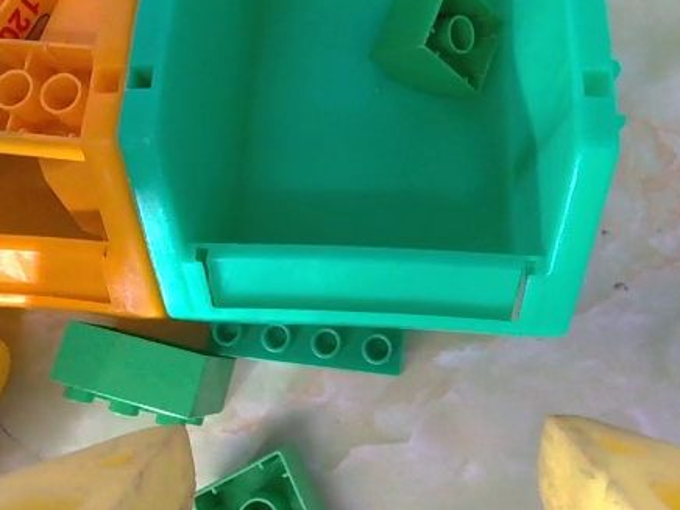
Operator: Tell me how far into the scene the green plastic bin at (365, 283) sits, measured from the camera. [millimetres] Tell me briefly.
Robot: About 175 mm from the camera.
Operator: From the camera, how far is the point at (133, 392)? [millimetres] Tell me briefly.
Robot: 189 mm.
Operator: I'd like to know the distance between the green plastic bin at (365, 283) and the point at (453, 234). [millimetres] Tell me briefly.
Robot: It's about 53 mm.
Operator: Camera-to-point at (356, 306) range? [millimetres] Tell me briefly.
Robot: It's about 180 mm away.
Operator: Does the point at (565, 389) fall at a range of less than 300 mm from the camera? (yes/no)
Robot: yes
